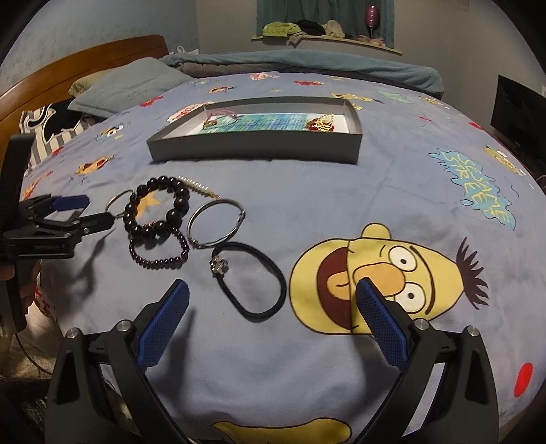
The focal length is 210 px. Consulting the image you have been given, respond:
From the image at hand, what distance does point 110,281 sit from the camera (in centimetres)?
14.1

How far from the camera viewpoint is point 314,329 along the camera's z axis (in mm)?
112

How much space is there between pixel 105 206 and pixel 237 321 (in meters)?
0.224

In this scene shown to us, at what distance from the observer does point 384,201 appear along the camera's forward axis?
15.8 centimetres

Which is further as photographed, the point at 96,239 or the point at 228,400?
the point at 96,239

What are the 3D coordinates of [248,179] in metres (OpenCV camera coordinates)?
(-0.021, -0.043, 0.202)

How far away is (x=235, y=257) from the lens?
14.4 cm

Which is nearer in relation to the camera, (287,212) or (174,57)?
(287,212)

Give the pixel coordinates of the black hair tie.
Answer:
[251, 277]

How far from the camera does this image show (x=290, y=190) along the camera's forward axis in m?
0.182

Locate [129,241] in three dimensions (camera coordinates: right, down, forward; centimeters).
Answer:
(-13.6, 1.8, 17.0)

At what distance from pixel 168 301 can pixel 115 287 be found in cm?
10.1

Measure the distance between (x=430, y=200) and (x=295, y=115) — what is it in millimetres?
276

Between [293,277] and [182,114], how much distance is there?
511 millimetres

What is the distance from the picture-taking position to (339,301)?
11.7cm

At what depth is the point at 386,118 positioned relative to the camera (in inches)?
13.72

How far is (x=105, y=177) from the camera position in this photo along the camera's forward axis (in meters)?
0.249
